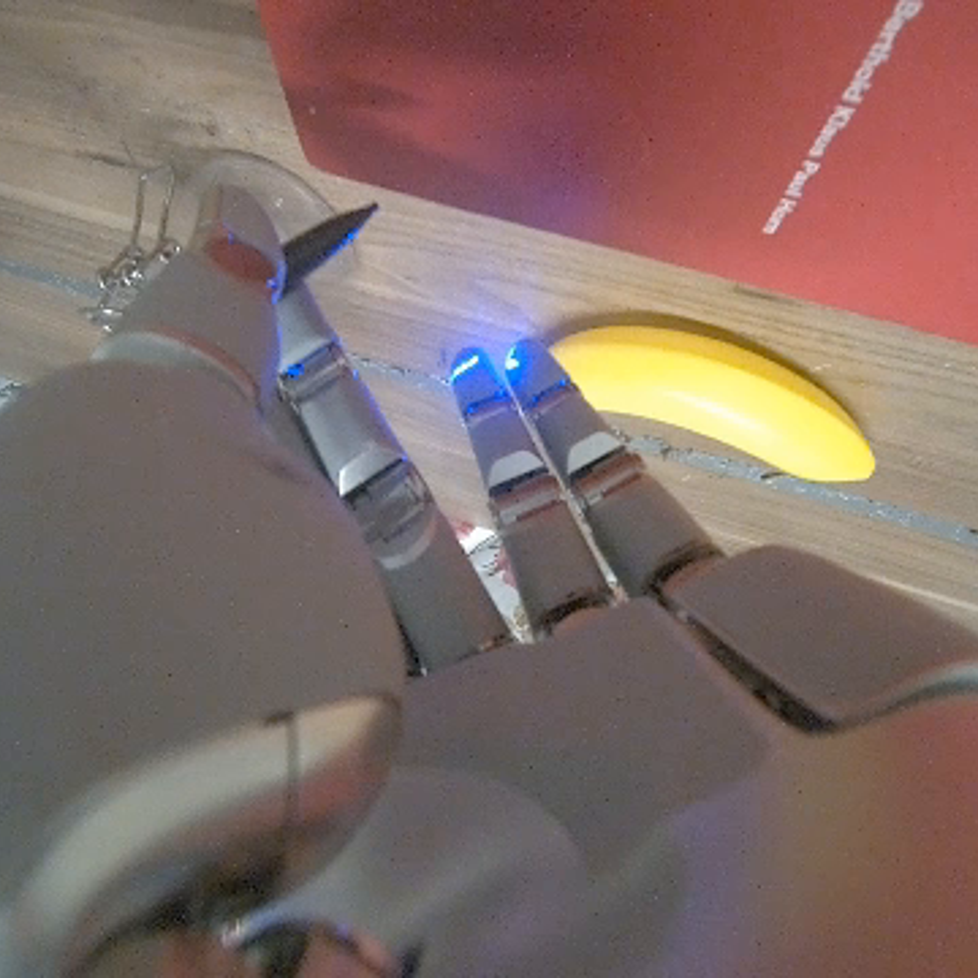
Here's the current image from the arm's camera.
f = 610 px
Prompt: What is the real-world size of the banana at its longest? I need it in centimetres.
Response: 14.0

